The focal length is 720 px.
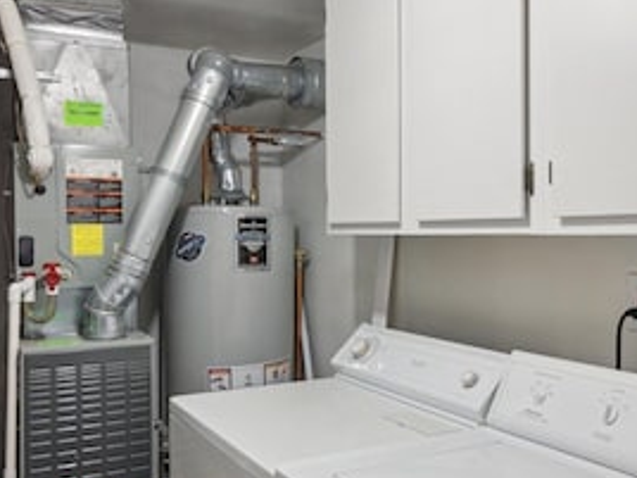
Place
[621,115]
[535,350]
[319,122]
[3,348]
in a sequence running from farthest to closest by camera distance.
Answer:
[319,122] → [3,348] → [535,350] → [621,115]

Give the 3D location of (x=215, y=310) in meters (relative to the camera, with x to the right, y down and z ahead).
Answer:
(-0.36, 0.26, 2.58)

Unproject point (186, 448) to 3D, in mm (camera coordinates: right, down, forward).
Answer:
(-340, 550, 1875)

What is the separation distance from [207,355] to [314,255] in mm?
663

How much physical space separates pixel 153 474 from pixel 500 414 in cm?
130

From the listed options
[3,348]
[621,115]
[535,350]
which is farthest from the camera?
[3,348]

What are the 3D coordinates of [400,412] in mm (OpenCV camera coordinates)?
(210, 441, 1791)

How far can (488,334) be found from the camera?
6.74 ft

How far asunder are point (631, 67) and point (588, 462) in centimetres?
73

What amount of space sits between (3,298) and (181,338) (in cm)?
60

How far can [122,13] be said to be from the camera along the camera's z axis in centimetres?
255

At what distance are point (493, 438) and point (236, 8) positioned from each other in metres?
1.78

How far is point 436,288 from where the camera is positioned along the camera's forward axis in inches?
90.2

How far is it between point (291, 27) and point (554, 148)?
1.68 m

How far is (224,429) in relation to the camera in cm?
168

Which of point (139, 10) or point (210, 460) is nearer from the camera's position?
point (210, 460)

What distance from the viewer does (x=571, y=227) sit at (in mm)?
1391

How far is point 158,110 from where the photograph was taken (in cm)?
310

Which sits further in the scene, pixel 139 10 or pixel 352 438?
pixel 139 10

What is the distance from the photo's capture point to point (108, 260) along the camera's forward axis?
8.19 feet

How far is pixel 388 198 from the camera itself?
1.92 metres

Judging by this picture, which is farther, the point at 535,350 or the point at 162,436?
the point at 162,436

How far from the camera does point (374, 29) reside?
1.98 m
